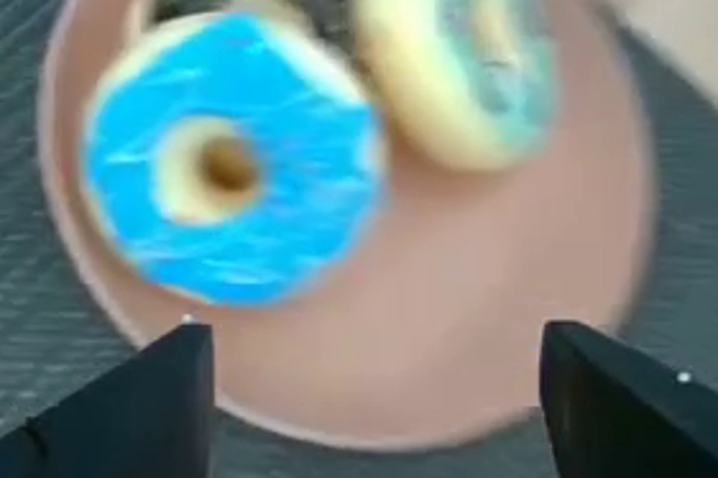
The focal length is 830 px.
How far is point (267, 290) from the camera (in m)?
0.224
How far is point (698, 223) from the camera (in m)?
0.307
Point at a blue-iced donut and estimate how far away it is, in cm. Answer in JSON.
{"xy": [233, 139], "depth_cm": 21.2}
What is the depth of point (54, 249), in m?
0.251
